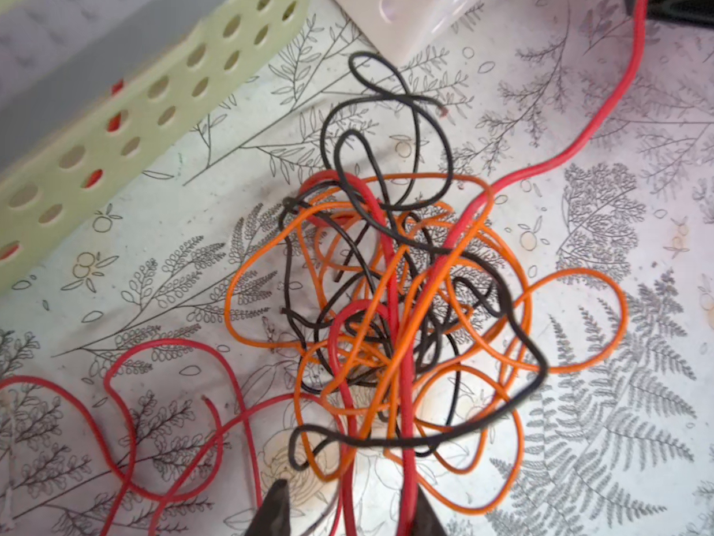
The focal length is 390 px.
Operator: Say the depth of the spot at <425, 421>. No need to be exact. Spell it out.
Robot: Sixteen centimetres.
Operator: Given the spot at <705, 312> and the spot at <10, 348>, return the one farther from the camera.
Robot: The spot at <705, 312>.
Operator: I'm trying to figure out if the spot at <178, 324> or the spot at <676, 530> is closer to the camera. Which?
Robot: The spot at <178, 324>.
